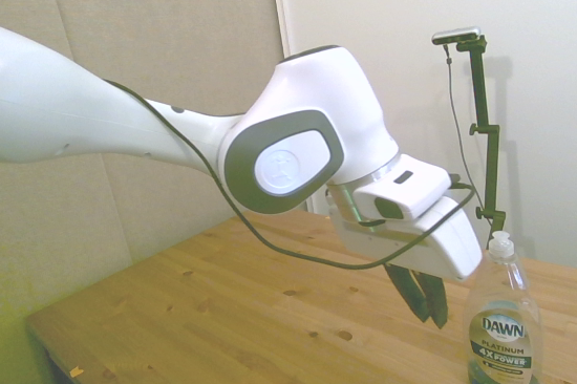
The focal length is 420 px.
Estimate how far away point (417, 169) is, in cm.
40.8
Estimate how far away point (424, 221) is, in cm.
37.6
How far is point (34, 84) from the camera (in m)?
0.30
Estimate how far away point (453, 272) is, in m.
0.39
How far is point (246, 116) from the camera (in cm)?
37.9
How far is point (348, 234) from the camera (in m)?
0.51
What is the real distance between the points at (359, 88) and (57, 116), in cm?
25.4
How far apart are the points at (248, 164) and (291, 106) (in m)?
0.07
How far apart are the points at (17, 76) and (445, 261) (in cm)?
37.7
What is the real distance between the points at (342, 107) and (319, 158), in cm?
5.5
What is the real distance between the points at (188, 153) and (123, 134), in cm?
6.7
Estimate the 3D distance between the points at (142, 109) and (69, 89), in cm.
9.1
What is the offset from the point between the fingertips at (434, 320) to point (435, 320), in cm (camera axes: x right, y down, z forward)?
-0.5, -0.9, -2.4
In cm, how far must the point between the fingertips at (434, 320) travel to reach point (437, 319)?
3.1
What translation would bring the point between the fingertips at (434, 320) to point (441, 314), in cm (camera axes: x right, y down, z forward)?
0.0, -1.8, -2.7
